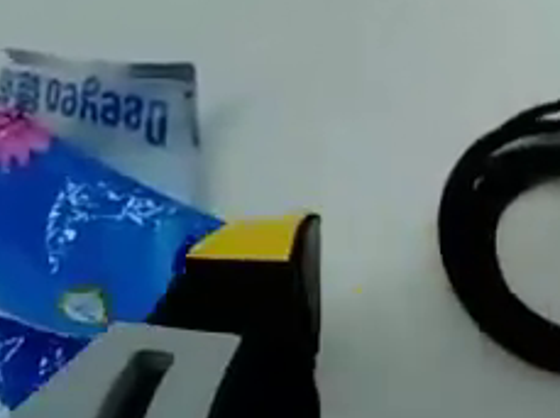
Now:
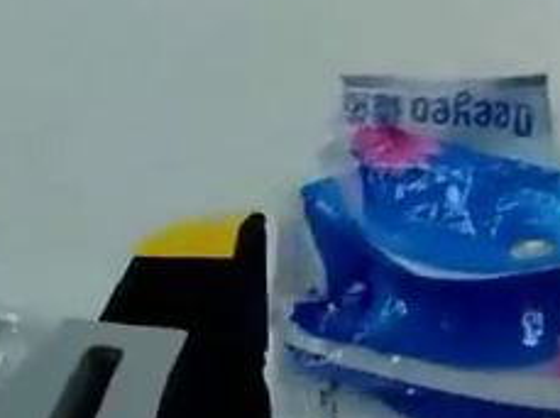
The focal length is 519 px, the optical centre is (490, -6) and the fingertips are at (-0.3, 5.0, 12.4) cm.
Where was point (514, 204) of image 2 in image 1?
[93, 229]
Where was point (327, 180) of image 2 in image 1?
out of view
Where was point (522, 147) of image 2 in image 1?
[145, 158]
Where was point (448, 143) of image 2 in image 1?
[60, 139]
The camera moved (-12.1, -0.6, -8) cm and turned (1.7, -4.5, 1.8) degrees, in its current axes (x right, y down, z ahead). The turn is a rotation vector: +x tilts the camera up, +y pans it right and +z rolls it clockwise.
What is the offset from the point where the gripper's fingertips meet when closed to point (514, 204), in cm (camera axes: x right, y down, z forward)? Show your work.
Same point in image 1: (93, 229)
Lens distortion: too large to triangulate
Depth ≈ 20.1 cm
Right of the camera ≈ 1.0 cm
Down from the camera ≈ 8.6 cm
Offset = (right, down, depth) - fingertips = (1.0, 8.6, 20.1) - (-0.3, 5.0, 12.4) = (1.3, 3.6, 7.7) cm
Is that point where the fingertips would close? no
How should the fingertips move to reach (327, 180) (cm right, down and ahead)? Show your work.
Same point in image 1: out of view, so can't triangulate
Depth ≈ 17.3 cm
Right of the camera ≈ -5.9 cm
Down from the camera ≈ 6.8 cm
Offset = (right, down, depth) - fingertips = (-5.9, 6.8, 17.3) - (-0.3, 5.0, 12.4) = (-5.6, 1.8, 4.9) cm
Is that point where the fingertips would close? no
